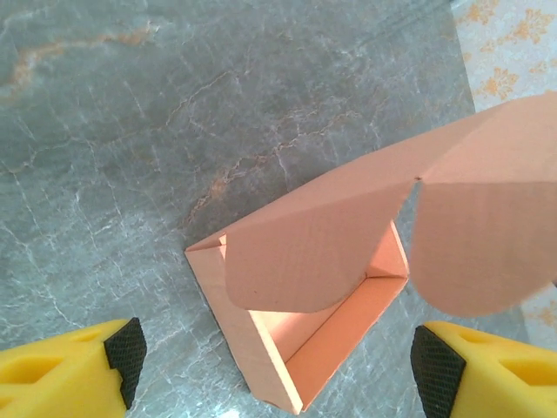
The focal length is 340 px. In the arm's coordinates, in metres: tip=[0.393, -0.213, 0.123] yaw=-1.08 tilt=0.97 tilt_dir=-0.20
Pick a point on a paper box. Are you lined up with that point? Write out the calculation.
Paper box: at (297, 279)
Going straight down, the gripper lands at: (133, 318)
Gap right in the image ≈ 0.019 m
Gap up in the image ≈ 0.016 m
Image right, in the arm's axes = (cos(yaw), sin(yaw)) = (cos(-1.08), sin(-1.08)) = (0.471, -0.882)
Image up, in the arm's axes = (-sin(yaw), cos(yaw)) = (0.882, 0.471)
Move = gap right × image right + gap up × image up = 0.019 × (0.471, -0.882) + 0.016 × (0.882, 0.471) = (0.023, -0.009) m
Goal = tip + move = (0.393, -0.213) + (0.023, -0.009) = (0.416, -0.222) m
Distance to move = √(0.023² + (-0.009)²) = 0.025 m
Lined up (within 0.02 m)? 0.025 ≥ 0.02, so no
